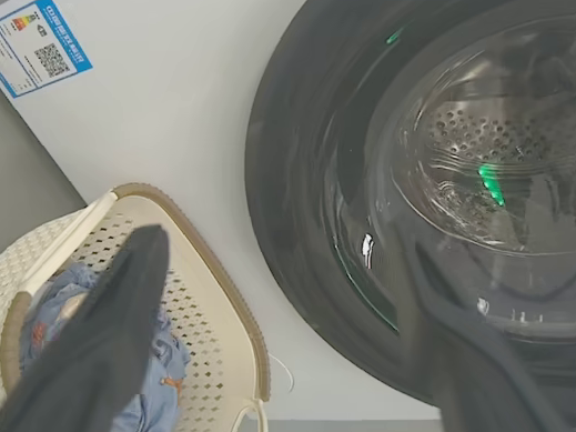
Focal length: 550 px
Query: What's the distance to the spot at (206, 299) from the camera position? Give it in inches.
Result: 22.8 inches
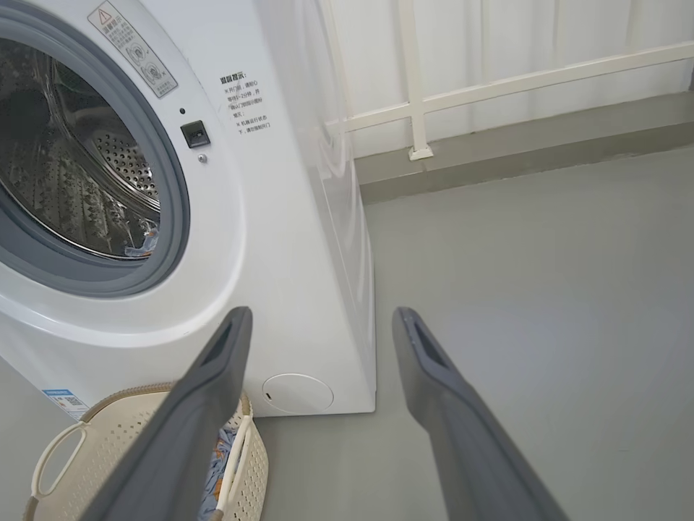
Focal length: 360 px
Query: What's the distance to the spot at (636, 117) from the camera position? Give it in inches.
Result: 40.7 inches
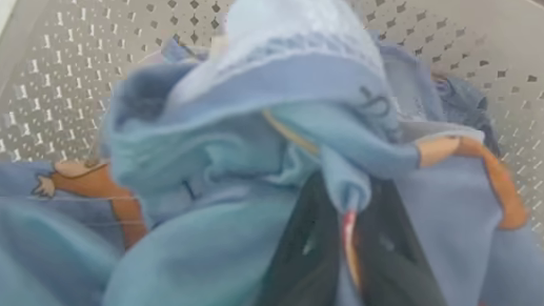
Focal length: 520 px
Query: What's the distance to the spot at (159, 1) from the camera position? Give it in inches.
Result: 10.9 inches
